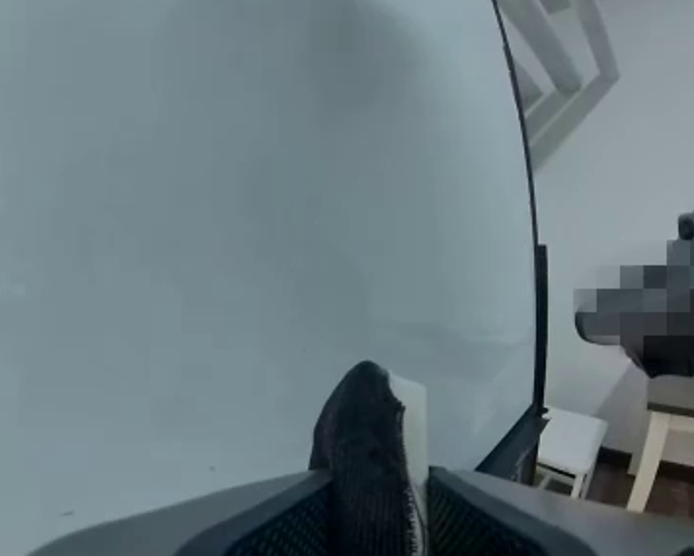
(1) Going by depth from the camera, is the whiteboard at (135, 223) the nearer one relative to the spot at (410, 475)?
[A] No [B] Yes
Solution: [A] No
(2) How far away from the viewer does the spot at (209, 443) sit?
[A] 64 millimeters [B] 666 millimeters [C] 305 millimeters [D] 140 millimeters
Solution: [D] 140 millimeters
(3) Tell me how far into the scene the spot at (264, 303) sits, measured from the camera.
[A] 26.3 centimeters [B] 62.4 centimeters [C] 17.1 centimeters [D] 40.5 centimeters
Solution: [C] 17.1 centimeters
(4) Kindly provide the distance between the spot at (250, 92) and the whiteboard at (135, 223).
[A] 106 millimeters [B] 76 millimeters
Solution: [A] 106 millimeters
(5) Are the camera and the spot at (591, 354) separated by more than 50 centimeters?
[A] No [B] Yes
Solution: [B] Yes
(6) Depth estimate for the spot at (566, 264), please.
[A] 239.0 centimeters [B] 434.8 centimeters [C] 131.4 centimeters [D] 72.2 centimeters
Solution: [C] 131.4 centimeters
